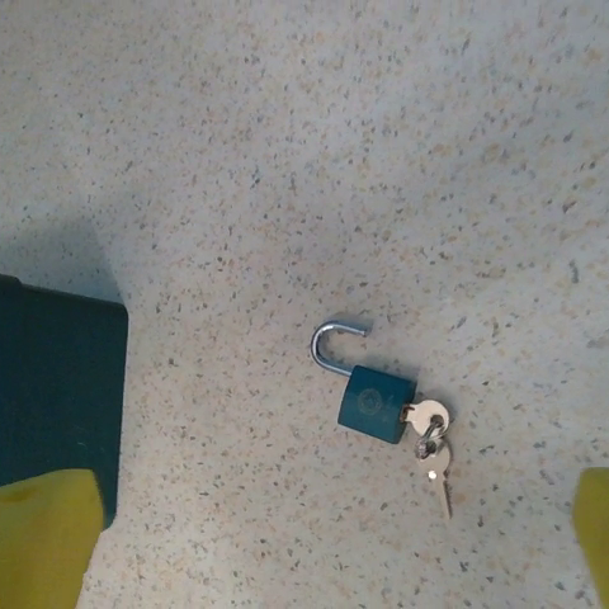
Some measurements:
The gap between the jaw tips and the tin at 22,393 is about 189 mm.
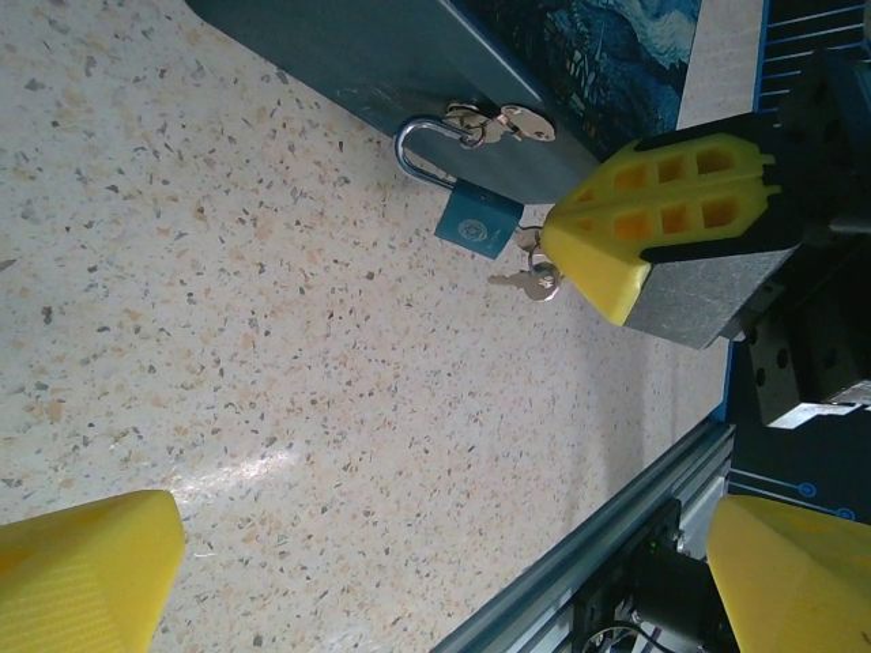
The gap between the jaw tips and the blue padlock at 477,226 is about 107 mm.
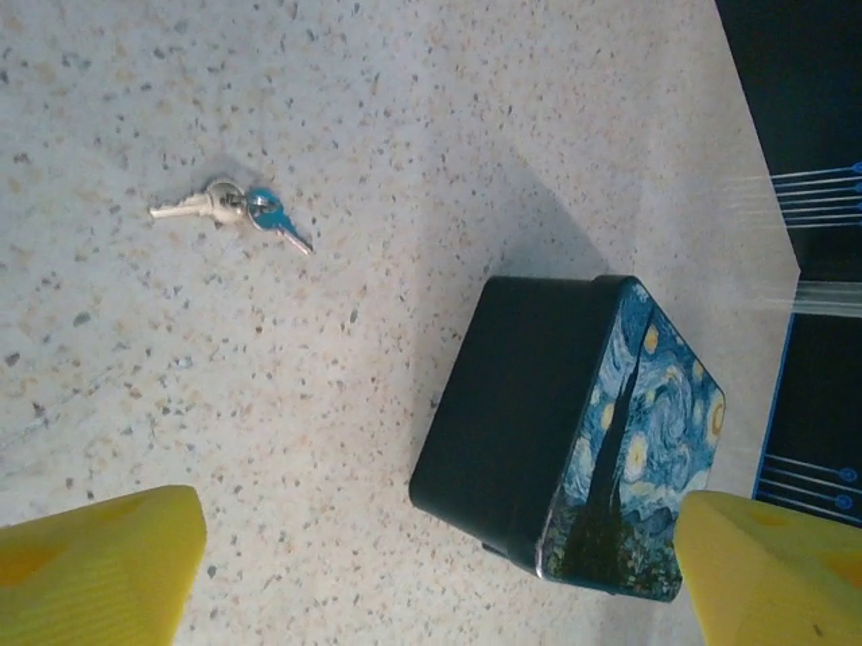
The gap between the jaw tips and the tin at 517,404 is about 136 mm.
